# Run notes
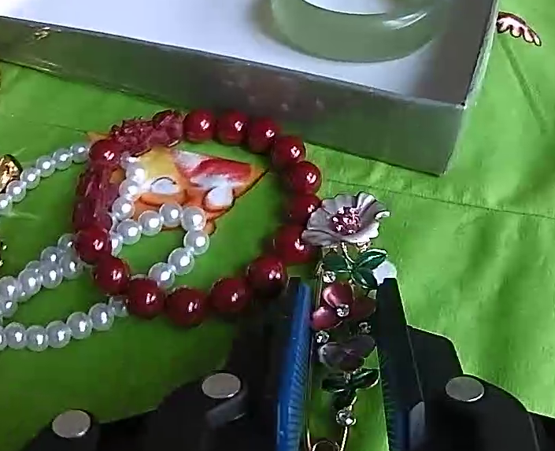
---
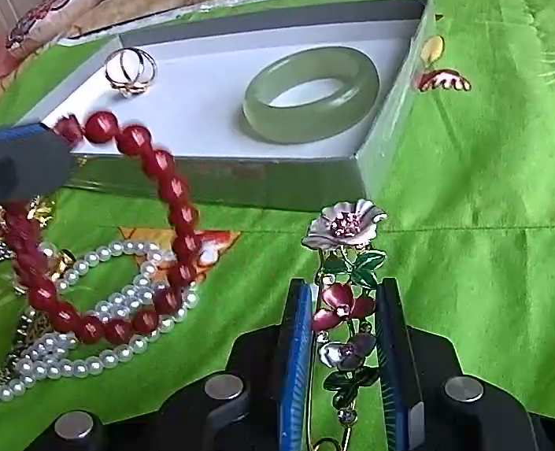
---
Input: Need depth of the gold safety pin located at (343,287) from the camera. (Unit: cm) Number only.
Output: 12.6
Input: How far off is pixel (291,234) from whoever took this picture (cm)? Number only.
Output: 20.9
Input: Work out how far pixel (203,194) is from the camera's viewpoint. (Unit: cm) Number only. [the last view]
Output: 23.6
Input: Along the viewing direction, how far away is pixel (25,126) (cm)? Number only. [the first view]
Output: 18.4
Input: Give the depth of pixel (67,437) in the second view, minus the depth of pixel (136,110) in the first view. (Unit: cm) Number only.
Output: -11.2
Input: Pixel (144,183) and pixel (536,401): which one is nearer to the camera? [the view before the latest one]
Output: pixel (536,401)
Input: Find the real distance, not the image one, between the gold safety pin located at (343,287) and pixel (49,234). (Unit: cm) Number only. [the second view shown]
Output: 21.3
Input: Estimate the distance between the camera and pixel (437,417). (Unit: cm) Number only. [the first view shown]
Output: 7.4
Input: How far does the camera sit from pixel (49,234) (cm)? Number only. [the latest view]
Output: 27.1
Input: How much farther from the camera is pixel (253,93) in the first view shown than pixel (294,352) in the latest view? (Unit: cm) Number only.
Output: 6.2
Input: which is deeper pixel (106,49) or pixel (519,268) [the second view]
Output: pixel (106,49)
